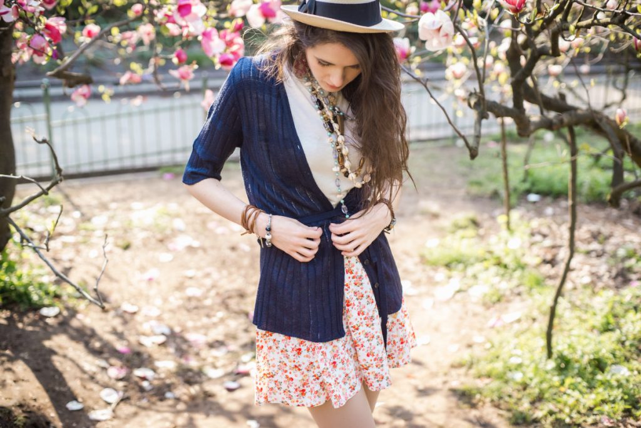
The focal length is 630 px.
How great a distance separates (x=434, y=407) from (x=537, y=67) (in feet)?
8.33

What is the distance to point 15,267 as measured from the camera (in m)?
3.55

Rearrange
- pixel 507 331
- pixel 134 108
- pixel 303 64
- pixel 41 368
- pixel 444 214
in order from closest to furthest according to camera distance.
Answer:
pixel 303 64 < pixel 41 368 < pixel 507 331 < pixel 444 214 < pixel 134 108

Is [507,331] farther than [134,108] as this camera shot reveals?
No

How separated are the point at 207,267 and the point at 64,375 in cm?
161

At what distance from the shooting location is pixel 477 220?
527 cm

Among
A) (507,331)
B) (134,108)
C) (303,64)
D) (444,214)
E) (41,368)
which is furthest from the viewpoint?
(134,108)

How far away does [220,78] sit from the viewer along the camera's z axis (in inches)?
538

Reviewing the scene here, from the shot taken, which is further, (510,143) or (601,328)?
(510,143)

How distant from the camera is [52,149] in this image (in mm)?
2082

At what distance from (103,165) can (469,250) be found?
15.4ft

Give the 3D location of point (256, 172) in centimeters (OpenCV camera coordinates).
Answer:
(-19, -12, 190)

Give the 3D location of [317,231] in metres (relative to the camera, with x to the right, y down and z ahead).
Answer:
(-0.01, 0.05, 1.84)

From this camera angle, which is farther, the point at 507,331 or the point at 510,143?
the point at 510,143

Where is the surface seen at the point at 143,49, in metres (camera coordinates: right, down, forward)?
(-1.28, -1.18, 4.57)

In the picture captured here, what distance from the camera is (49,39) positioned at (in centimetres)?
264

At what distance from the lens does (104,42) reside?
542cm

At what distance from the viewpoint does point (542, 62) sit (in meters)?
4.72

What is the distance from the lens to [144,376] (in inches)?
131

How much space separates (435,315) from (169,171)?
3.70 m

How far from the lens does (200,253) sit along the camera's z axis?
4.75 metres

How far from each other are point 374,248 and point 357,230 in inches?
5.8

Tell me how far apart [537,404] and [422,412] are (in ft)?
1.77
